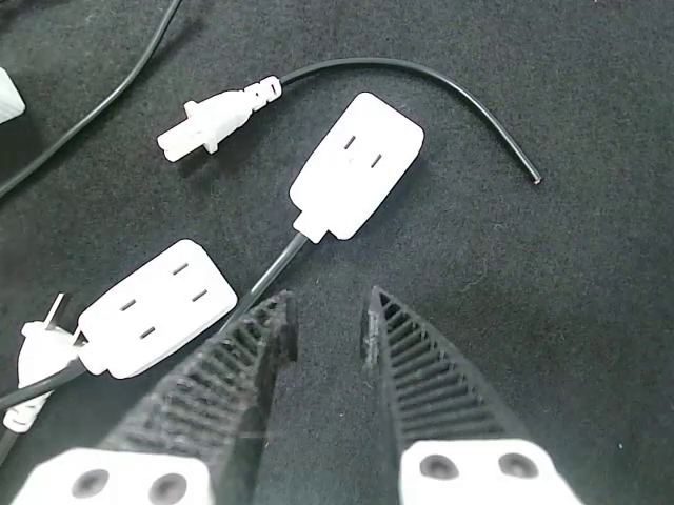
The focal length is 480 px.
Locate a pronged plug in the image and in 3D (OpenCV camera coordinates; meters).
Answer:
(42, 354), at (-0.104, 0.039, 0.173)

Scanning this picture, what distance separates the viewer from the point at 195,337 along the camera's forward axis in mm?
181

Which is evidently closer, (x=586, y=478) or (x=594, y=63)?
(x=586, y=478)

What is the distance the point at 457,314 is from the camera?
0.181 metres

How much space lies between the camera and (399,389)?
10.1 centimetres

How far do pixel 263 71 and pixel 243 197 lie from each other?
5.5cm

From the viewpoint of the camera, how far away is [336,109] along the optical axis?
0.647 feet

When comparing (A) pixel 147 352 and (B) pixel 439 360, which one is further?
(A) pixel 147 352

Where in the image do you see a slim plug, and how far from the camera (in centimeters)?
[215, 115], 18.0 centimeters

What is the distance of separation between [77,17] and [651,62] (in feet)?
0.798

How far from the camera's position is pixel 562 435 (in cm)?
17.2

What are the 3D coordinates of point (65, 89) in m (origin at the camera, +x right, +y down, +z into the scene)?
(-0.112, -0.066, 0.203)

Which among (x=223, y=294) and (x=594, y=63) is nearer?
(x=223, y=294)

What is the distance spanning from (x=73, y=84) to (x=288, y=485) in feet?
0.601

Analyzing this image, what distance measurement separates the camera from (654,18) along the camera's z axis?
19.9cm

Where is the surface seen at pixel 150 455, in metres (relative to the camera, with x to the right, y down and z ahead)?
(-0.029, 0.034, 0.078)

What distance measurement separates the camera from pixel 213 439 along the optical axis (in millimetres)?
84

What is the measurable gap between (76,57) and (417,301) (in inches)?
6.95

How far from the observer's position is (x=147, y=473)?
7.2cm
